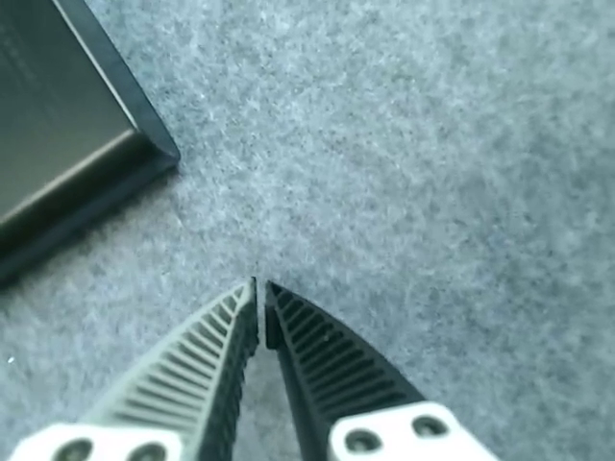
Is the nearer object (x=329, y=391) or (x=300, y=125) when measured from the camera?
(x=329, y=391)

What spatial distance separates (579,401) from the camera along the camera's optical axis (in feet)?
0.42

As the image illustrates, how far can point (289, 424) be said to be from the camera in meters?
0.14

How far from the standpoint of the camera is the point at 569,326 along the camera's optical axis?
0.13 m

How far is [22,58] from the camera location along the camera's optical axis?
0.349 ft

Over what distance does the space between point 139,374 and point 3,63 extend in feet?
0.27

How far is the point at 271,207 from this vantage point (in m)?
0.13

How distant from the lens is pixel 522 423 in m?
0.13

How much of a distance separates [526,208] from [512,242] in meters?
0.01

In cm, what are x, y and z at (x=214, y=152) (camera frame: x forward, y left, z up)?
(13.2, 2.8, 2.5)

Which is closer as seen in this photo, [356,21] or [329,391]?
[329,391]

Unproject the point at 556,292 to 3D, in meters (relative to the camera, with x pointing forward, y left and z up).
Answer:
(0.127, -0.073, -0.017)

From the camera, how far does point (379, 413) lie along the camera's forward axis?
0.08 metres

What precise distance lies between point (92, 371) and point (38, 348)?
0.02 m

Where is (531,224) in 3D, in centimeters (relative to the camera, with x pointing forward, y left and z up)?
(12.7, -6.5, 0.3)

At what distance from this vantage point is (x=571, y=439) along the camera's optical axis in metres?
0.13

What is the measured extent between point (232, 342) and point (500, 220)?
0.08 m

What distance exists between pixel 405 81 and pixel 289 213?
0.170 ft

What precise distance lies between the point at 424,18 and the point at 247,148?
0.209ft

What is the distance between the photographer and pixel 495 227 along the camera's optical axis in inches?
5.02
